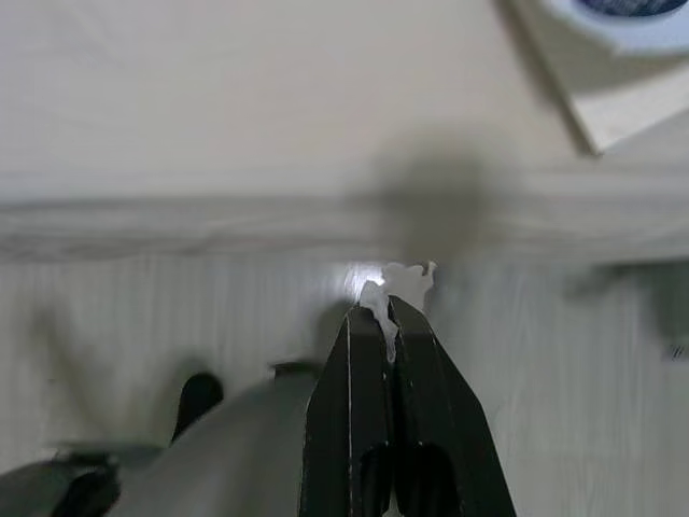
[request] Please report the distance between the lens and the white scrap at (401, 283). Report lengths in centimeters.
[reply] 11.0
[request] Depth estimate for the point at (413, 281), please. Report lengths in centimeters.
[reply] 11.7
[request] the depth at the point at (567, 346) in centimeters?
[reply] 67.0
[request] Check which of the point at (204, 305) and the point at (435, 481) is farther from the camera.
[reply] point at (204, 305)
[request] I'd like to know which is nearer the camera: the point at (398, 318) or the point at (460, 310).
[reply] point at (398, 318)
